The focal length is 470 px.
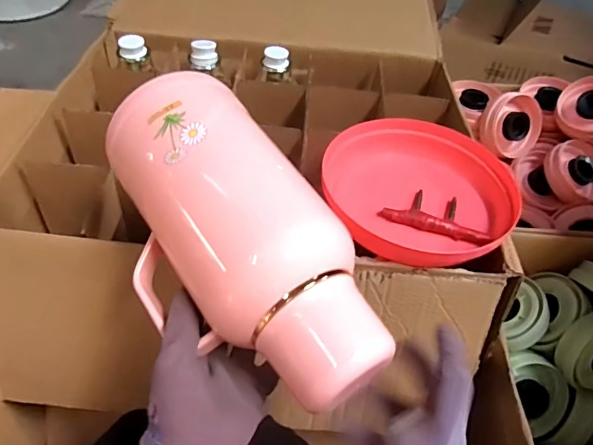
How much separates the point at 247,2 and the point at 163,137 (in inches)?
26.70

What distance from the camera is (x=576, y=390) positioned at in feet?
2.45

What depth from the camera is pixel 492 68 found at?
184.0 cm

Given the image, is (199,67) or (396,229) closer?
(396,229)

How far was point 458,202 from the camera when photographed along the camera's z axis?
0.59 m

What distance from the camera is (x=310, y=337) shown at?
1.016 feet

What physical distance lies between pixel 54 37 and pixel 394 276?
181.3 centimetres

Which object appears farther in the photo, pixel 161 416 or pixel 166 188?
pixel 166 188

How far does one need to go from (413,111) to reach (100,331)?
57.5 cm

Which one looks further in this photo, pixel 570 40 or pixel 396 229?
pixel 570 40

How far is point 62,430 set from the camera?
72.3cm

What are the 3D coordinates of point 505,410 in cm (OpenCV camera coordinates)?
(26.7, 24.1, 60.0)

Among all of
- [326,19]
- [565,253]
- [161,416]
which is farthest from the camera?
[326,19]

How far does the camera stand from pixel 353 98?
2.556 ft

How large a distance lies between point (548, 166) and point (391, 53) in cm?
40.9

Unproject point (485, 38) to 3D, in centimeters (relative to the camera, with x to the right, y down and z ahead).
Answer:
(80.9, -78.9, 201.6)

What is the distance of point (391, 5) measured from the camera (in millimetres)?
931

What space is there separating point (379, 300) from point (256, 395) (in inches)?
8.14

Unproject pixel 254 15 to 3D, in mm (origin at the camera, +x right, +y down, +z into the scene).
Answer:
(-83, -410, 929)

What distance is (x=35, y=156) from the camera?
0.62m

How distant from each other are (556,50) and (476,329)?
6.035ft

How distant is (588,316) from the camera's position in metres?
0.73

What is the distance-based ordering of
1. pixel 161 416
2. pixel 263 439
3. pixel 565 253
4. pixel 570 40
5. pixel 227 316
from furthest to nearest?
pixel 570 40 → pixel 565 253 → pixel 263 439 → pixel 227 316 → pixel 161 416
